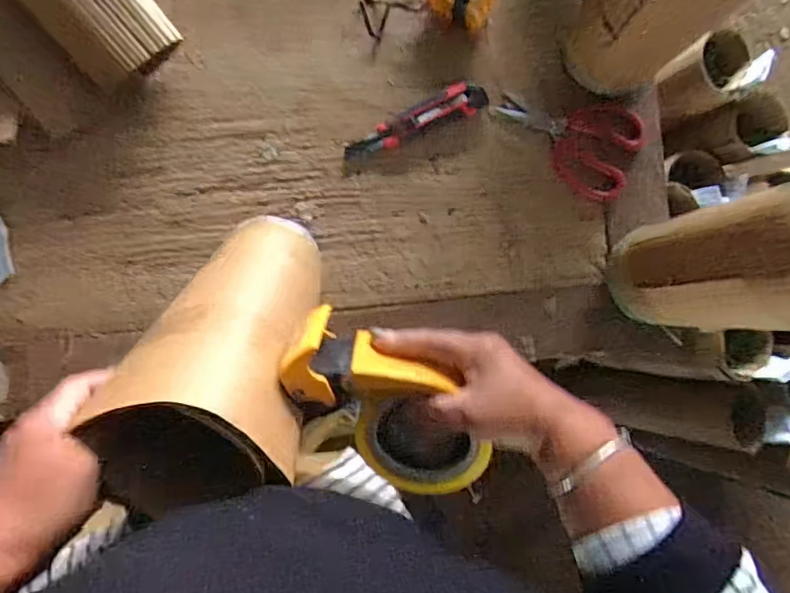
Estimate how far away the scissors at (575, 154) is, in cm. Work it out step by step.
Edges: (506, 93), (614, 199)
True span across the view ≈ 18.8 cm
Span in the image = √((614 - 506)² + (199 - 93)²) = 151 px
Focal length ≈ 520 px
Distance from the camera = focal length · true span / span in the image = 520 · 18.8 / 151 = 64.7 cm
